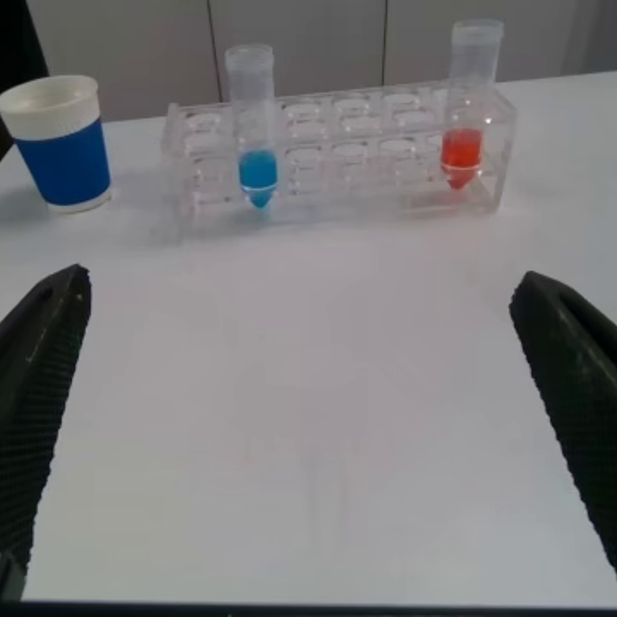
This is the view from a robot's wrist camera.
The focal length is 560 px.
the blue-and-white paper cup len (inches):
4
